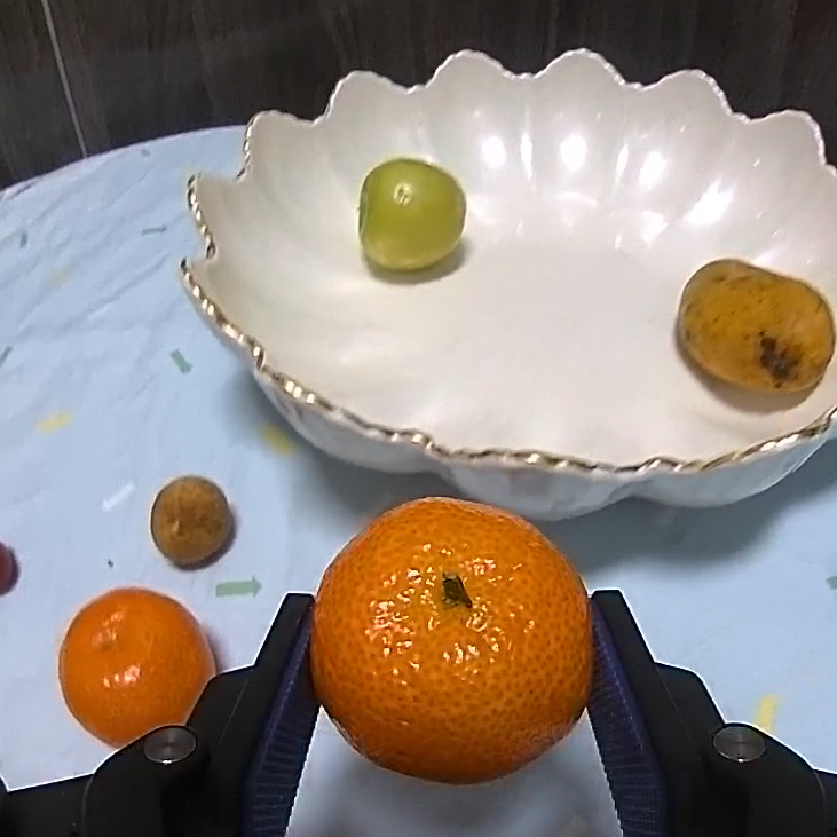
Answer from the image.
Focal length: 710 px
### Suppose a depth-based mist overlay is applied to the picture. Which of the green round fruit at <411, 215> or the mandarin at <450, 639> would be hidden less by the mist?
the mandarin

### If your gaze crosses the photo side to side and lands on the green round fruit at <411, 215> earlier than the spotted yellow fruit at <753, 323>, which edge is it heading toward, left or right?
right

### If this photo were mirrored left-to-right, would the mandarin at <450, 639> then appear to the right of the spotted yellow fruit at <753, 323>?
yes

